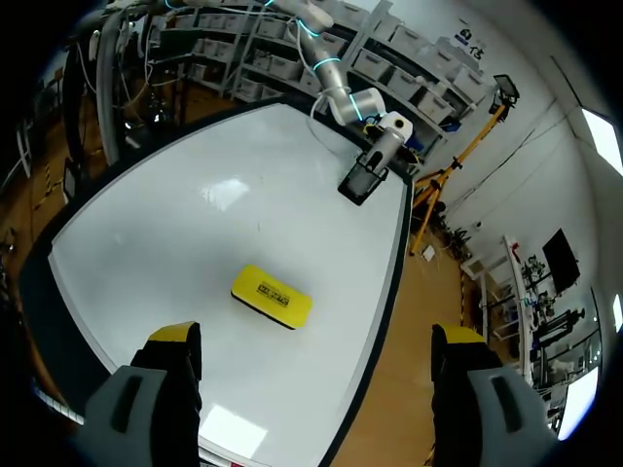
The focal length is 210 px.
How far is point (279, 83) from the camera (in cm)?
185.3
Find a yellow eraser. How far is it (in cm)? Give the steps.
Position in the image: (274, 299)
Edges: (236, 277), (307, 317)
Span in pixels = √((307 − 236)² + (317 − 277)²) = 81 px
Physical span ≈ 10.9 cm
Depth = focal length × physical span ÷ span in pixels = 210 × 10.9 ÷ 81 = 28.3 cm
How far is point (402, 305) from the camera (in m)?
1.407
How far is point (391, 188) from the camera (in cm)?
63.0
